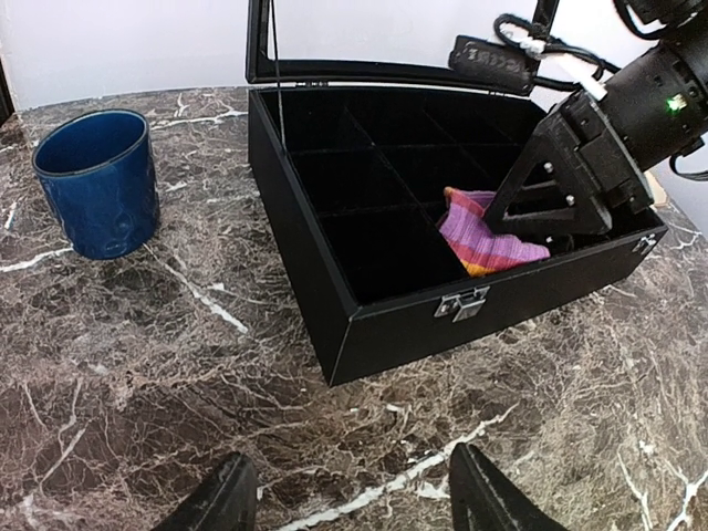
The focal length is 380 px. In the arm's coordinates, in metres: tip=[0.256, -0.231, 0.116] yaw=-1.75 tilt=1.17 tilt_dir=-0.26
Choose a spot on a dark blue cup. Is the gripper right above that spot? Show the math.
Dark blue cup: at (94, 168)
Going straight down, the gripper lands at: (315, 508)
Error right in the picture: about -0.152 m
Error up in the picture: about 0.150 m
Picture right, in the arm's axes = (cos(yaw), sin(yaw)) = (cos(-1.75), sin(-1.75)) = (-0.178, -0.984)
Picture up, in the arm's axes = (-sin(yaw), cos(yaw)) = (0.984, -0.178)
Move = error right * picture right + error up * picture up = -0.152 * (-0.178, -0.984) + 0.150 * (0.984, -0.178) = (0.175, 0.123) m
Goal = tip + move = (0.256, -0.231) + (0.175, 0.123) = (0.431, -0.108) m
Distance to move = sqrt(0.175^2 + 0.123^2) = 0.214 m
Lined up (within 0.02 m)? 0.214 >= 0.02, so no
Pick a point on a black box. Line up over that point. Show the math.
Black box: at (367, 160)
Going straight down, the gripper lands at: (315, 508)
Error right in the picture: about 0.026 m
Error up in the picture: about 0.239 m
Picture right, in the arm's axes = (cos(yaw), sin(yaw)) = (cos(-1.75), sin(-1.75)) = (-0.178, -0.984)
Picture up, in the arm's axes = (-sin(yaw), cos(yaw)) = (0.984, -0.178)
Move = error right * picture right + error up * picture up = 0.026 * (-0.178, -0.984) + 0.239 * (0.984, -0.178) = (0.231, -0.068) m
Goal = tip + move = (0.256, -0.231) + (0.231, -0.068) = (0.487, -0.299) m
Distance to move = sqrt(0.231^2 + (-0.068)^2) = 0.241 m
Already lined up (within 0.02 m)? 0.241 >= 0.02, so no
